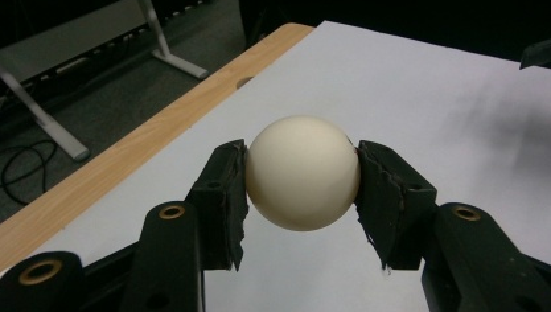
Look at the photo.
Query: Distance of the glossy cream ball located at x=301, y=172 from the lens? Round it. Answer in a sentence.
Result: From where the picture was taken, the glossy cream ball located at x=301, y=172 is about 9 cm away.
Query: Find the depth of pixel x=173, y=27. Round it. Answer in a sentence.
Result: Pixel x=173, y=27 sits 208 cm from the camera.
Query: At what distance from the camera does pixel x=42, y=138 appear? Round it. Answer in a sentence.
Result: The camera is separated from pixel x=42, y=138 by 140 cm.
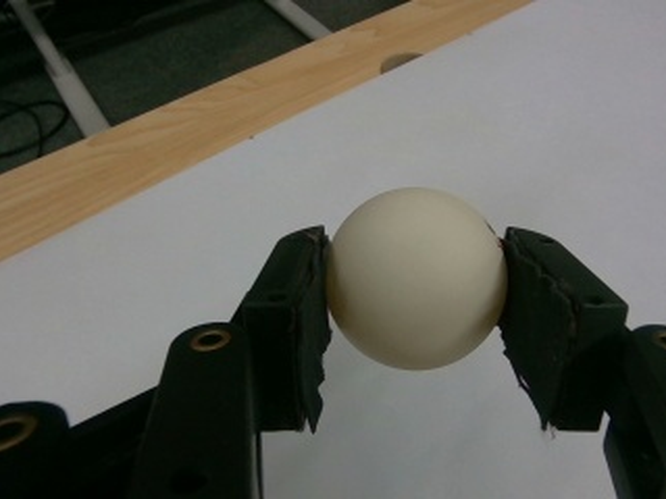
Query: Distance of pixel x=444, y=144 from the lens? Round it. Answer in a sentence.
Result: From where the picture was taken, pixel x=444, y=144 is about 28 cm away.
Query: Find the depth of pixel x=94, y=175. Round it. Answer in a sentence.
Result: Pixel x=94, y=175 sits 31 cm from the camera.
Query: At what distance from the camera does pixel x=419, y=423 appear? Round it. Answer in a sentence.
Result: The camera is separated from pixel x=419, y=423 by 18 cm.
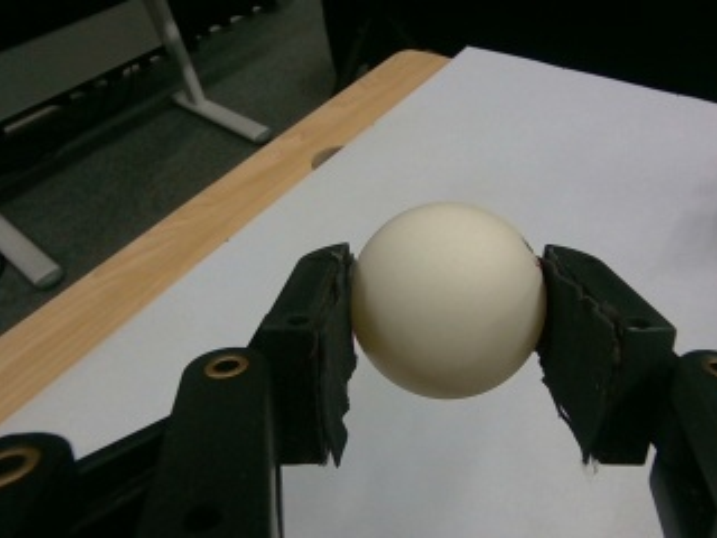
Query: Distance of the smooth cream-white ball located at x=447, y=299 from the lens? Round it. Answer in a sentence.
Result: From where the picture was taken, the smooth cream-white ball located at x=447, y=299 is about 9 cm away.
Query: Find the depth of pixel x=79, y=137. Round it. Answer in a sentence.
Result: Pixel x=79, y=137 sits 177 cm from the camera.
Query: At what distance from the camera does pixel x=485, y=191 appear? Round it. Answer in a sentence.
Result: The camera is separated from pixel x=485, y=191 by 42 cm.
